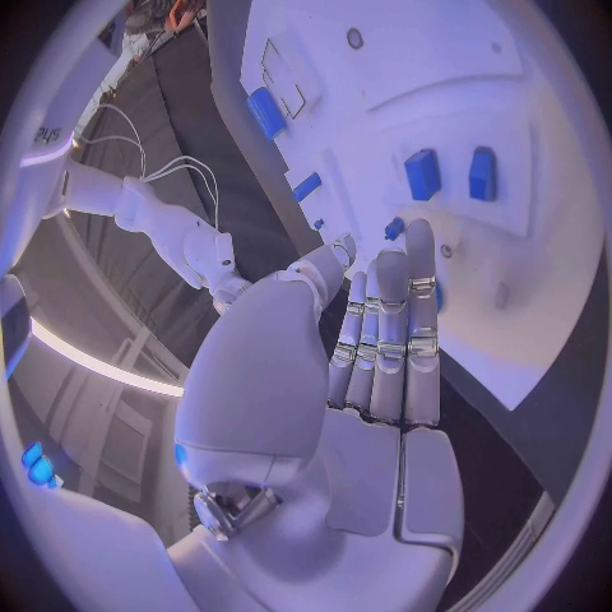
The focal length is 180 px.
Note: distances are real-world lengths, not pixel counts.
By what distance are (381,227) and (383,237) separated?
13 millimetres

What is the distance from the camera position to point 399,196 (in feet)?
0.40

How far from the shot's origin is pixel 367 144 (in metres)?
0.12

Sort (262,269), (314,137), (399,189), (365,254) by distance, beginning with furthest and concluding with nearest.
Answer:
1. (262,269)
2. (365,254)
3. (314,137)
4. (399,189)

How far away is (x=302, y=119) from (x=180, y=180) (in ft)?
3.80

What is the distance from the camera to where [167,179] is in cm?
76.2

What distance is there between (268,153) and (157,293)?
4.031ft

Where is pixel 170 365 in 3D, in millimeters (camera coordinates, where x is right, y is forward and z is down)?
(-2130, 2103, 705)

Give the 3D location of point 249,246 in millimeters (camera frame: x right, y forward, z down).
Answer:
(-406, 1108, -333)

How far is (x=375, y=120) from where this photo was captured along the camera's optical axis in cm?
9.4

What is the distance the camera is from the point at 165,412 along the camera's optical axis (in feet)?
5.37

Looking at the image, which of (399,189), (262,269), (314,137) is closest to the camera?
(399,189)

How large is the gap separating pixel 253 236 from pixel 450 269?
1146 mm

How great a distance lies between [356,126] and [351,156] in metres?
0.03

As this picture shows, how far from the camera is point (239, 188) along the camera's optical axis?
90.2 centimetres

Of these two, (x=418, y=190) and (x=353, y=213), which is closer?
(x=418, y=190)

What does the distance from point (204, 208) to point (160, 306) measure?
0.68 m

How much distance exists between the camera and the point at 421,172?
0.07 m

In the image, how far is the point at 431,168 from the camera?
0.07 metres

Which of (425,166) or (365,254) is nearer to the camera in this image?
(425,166)

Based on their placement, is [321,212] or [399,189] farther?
[321,212]

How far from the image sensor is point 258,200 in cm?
97.0

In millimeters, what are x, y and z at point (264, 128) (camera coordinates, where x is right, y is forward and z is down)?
(-60, 181, -193)
